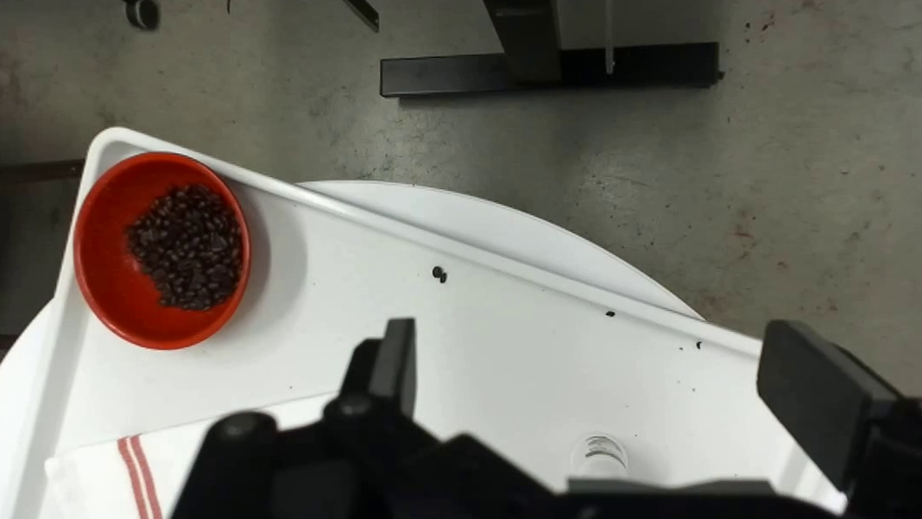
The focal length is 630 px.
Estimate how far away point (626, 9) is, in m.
1.204
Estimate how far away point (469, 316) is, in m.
0.530
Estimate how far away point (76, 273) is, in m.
0.550
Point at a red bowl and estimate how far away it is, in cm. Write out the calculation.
Location: (152, 325)
Endpoints: (161, 153), (161, 349)
Span in pixels = 349 − 153 = 196 px
Physical span ≈ 16.4 cm
Distance from the camera = focal length × physical span ÷ span in pixels = 630 × 16.4 ÷ 196 = 52.7 cm
